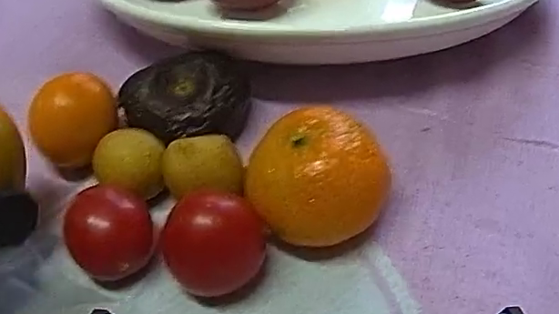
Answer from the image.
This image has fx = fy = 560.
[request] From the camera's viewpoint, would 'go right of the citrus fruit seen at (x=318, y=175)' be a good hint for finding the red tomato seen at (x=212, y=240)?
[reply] No.
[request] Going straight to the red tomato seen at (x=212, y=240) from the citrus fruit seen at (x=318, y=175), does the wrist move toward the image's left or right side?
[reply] Left.
